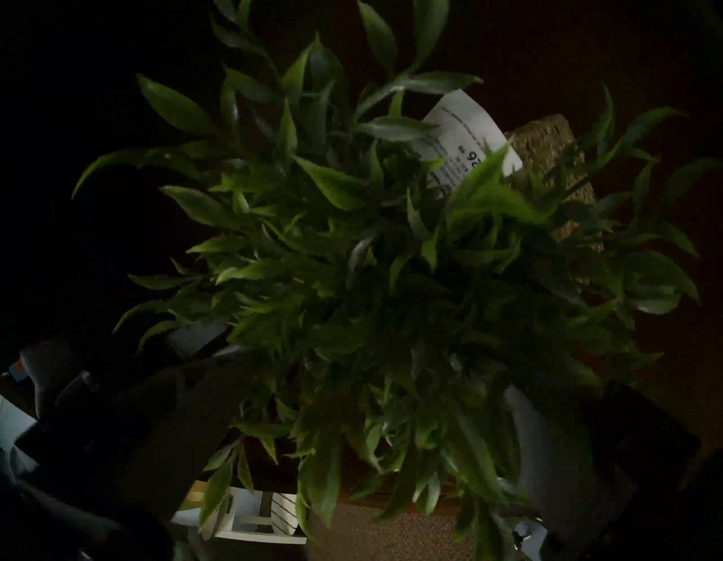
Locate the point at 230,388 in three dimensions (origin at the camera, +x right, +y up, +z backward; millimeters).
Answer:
(-42, -36, -86)

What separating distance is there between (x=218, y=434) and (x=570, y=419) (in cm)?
9.9

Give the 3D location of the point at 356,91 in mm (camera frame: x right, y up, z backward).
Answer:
(0, 165, -229)

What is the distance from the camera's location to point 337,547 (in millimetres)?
1242

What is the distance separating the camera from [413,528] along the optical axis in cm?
98.1

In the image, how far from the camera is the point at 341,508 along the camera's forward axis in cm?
136.1

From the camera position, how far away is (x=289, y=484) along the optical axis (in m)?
0.445

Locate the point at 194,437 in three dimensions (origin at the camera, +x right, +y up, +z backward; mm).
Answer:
(-45, -44, -69)

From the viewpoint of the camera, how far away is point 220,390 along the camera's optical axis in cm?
8.2

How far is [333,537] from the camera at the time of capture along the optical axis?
50.98 inches

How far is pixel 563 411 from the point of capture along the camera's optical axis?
0.200 feet

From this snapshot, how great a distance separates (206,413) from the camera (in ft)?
0.247

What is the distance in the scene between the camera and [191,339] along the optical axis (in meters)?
0.217
